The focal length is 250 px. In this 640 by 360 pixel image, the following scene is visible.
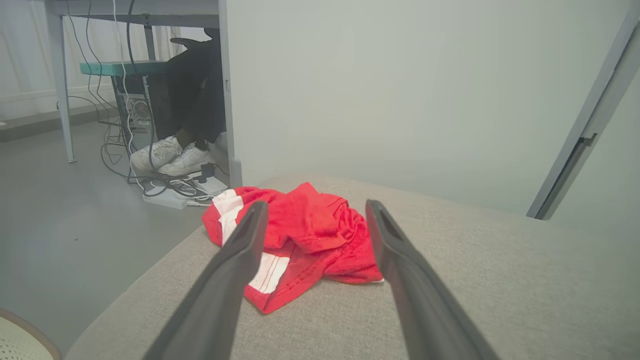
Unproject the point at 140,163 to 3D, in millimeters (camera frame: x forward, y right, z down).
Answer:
(972, -726, -107)

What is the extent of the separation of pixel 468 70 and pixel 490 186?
0.29 meters

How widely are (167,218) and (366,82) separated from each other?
86.2 centimetres

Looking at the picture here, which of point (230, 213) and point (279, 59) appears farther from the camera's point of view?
point (279, 59)

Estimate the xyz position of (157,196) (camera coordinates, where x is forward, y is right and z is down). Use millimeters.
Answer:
(1002, -674, 27)

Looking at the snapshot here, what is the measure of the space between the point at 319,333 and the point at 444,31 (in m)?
0.60

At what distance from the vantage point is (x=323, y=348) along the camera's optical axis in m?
0.21

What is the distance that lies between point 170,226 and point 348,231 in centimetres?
84.4

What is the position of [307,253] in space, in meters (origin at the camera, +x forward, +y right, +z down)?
(0.257, -0.014, 0.066)

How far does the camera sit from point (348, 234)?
283 millimetres

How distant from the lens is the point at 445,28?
1.623 feet

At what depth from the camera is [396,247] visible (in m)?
0.08

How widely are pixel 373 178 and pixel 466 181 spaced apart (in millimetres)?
234

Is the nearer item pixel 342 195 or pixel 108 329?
pixel 108 329

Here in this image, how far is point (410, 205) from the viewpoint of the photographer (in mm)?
435

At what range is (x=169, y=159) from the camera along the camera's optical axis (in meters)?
1.06

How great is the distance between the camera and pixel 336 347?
0.681 ft

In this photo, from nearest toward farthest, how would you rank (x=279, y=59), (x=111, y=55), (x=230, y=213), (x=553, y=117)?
(x=230, y=213), (x=553, y=117), (x=279, y=59), (x=111, y=55)

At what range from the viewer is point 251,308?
0.23 m

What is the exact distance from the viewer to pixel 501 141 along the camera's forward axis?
0.56 m

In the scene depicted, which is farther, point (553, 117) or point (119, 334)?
point (553, 117)

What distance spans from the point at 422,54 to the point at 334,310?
1.793 ft

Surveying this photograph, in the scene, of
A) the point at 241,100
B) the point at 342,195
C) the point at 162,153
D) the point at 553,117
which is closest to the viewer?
the point at 342,195
